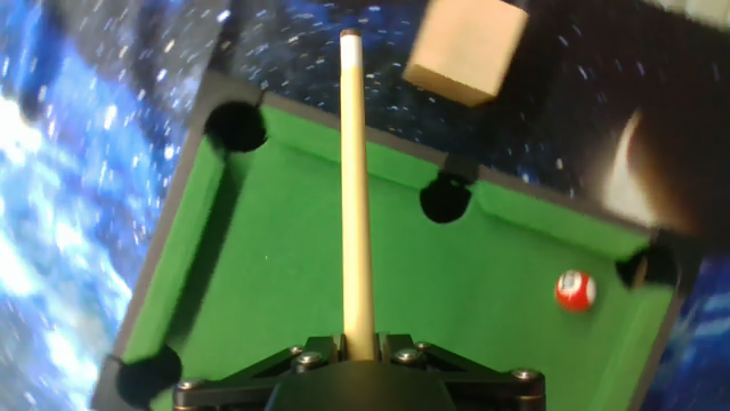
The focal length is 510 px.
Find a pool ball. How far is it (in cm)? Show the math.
Pixel: (576, 284)
Edges: (569, 310), (582, 271)
Size in pixels = sqrt((582 - 569)^2 + (310 - 271)^2) = 41 px
True size ≈ 2.7 cm
Distance = focal length * true size / size in pixels = 510 * 2.7 / 41 = 33.6 cm
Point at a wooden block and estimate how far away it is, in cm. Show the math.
Pixel: (470, 32)
Edges: (419, 27), (508, 63)
Size in pixels = sqrt((508 - 419)^2 + (63 - 27)^2) = 96 px
True size ≈ 6.4 cm
Distance = focal length * true size / size in pixels = 510 * 6.4 / 96 = 34.0 cm
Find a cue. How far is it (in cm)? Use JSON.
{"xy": [358, 314], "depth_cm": 16.9}
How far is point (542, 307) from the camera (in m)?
0.359
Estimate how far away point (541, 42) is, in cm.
40.3
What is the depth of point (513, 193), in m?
0.336
